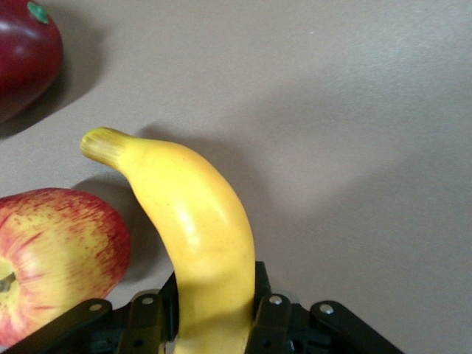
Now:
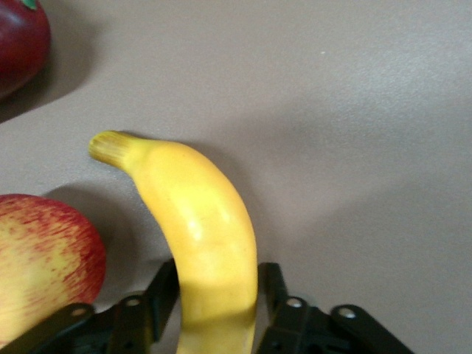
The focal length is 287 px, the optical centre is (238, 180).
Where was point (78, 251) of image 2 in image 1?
[105, 233]
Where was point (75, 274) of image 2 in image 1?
[105, 252]
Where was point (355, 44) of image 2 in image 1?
[341, 21]
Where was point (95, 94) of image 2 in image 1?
[106, 94]
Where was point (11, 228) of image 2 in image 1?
[49, 215]
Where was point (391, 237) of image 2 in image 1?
[390, 201]
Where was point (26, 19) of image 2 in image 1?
[40, 32]
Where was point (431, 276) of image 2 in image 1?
[431, 235]
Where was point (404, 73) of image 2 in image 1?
[392, 44]
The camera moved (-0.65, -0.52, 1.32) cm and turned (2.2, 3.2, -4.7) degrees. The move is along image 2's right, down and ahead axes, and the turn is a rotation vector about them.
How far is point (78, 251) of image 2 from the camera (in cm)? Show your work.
In image 1: (105, 233)
Lens distortion: small
Corrected for the turn = (105, 233) rotated by (-2.2, -3.2, 4.7) degrees = (79, 234)
Parallax in y = 234 - 251 = -17 px
Pixels from centre = 234 - 180 = 54 px
Depth = (focal length · move down - pixels from centre · move ahead) / parallax = (287 · (-0.52) - 54 · 1.32) / (-17) = (-149.24 - 71.28) / (-17) = -220.52 / (-17) = 13.0 cm
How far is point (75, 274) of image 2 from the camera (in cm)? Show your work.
In image 1: (105, 252)
Lens distortion: small
Corrected for the turn = (105, 252) rotated by (-2.2, -3.2, 4.7) degrees = (77, 254)
Parallax in y = 254 - 274 = -20 px
Pixels from centre = 254 - 180 = 74 px
Depth = (focal length · move down - pixels from centre · move ahead) / parallax = (287 · (-0.52) - 74 · 1.32) / (-20) = (-149.24 - 97.68) / (-20) = -246.92 / (-20) = 12.3 cm
